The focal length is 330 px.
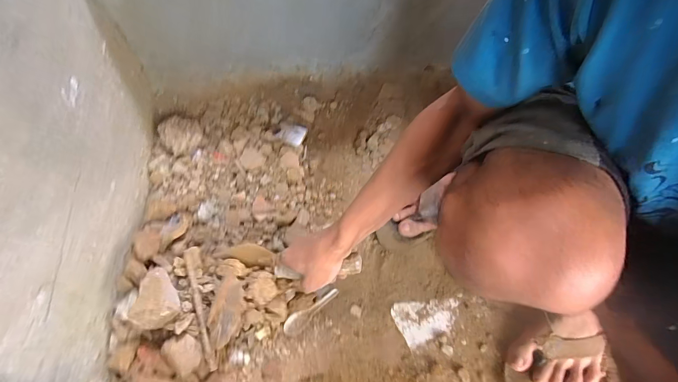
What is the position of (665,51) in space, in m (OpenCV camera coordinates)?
(0.194, -0.083, 0.195)

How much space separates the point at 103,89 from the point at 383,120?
1.683 feet

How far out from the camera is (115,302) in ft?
1.659

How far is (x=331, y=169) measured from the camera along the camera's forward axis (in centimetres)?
69.4

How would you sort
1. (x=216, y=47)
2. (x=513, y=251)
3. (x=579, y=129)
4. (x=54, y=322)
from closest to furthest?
(x=513, y=251), (x=579, y=129), (x=54, y=322), (x=216, y=47)

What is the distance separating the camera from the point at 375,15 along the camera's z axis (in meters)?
0.580

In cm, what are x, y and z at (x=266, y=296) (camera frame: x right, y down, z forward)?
(-11.6, 17.0, 52.7)

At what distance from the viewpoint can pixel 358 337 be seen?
59.0 cm

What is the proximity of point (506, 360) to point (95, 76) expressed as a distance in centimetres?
80.8

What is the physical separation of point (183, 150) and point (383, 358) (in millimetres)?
540

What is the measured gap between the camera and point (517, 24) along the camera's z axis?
0.269 meters

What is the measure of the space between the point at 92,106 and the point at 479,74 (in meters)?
0.530

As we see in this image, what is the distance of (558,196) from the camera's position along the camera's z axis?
223mm

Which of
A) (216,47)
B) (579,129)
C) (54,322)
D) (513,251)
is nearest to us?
(513,251)

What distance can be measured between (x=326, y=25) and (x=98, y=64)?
0.381m

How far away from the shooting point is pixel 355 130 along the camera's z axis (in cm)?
73.5

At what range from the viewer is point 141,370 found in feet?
1.611

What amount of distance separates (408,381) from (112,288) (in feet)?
1.650

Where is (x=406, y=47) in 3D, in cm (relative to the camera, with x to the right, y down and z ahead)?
(13.2, -28.1, 64.4)

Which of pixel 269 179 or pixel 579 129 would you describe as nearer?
pixel 579 129

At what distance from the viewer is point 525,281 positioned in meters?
0.227

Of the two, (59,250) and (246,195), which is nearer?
(59,250)

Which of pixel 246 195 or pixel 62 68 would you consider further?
pixel 246 195
